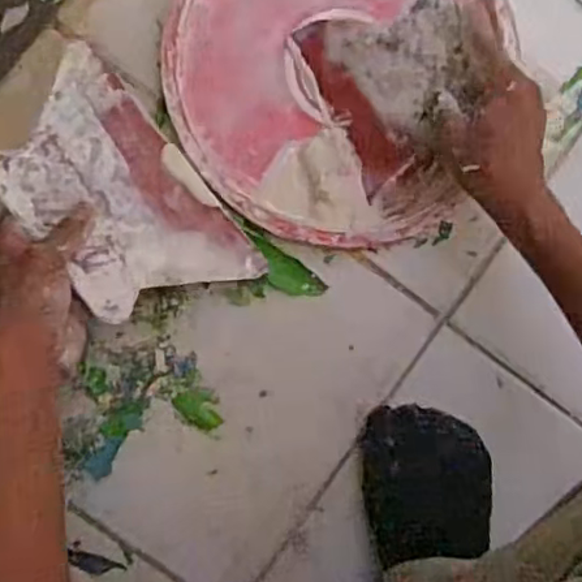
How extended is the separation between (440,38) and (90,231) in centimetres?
29.7

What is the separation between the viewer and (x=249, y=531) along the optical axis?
61.1 cm

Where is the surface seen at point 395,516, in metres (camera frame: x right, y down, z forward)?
(0.084, 0.181, 0.602)

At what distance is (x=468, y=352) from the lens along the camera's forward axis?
2.044 ft

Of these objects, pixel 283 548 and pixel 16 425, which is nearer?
pixel 16 425

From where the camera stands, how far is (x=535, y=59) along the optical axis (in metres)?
0.618

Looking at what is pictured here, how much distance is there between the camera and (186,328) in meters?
0.608

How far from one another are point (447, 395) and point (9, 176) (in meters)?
0.375

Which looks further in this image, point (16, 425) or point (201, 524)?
point (201, 524)

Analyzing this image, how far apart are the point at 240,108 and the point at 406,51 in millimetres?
141

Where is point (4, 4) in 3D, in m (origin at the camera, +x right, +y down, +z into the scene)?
(-0.198, -0.199, 0.516)

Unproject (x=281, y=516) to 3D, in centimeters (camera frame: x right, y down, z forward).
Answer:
(-0.7, 18.2, 61.3)

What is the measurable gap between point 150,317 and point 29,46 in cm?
23.3

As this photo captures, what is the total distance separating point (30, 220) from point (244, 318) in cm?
18.3

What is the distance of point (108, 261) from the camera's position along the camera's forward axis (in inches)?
21.16

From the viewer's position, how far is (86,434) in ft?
1.958

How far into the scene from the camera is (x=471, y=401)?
24.34 inches

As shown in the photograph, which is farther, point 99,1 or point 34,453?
point 99,1

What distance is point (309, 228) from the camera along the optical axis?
1.961 feet

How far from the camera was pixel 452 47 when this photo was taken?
21.52 inches

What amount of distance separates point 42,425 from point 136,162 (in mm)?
206
